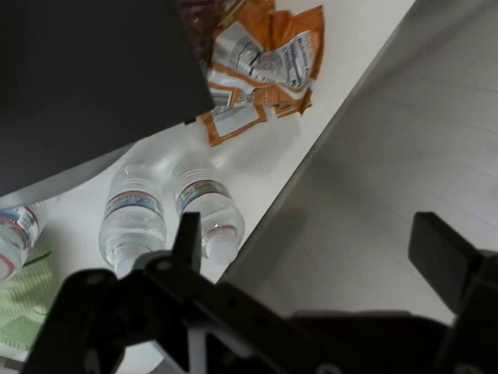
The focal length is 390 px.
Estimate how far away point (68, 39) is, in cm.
24.4
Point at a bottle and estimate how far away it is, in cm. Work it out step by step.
Position in the image: (134, 226)
Opposite edges: (103, 221), (164, 221)
Span in pixels = 164 - 103 = 61 px
Actual span ≈ 6.1 cm
Distance = focal length * actual span / span in pixels = 390 * 6.1 / 61 = 39.0 cm
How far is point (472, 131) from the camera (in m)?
0.838
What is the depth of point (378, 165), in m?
1.044
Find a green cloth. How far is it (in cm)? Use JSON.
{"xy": [14, 302], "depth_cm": 46.6}
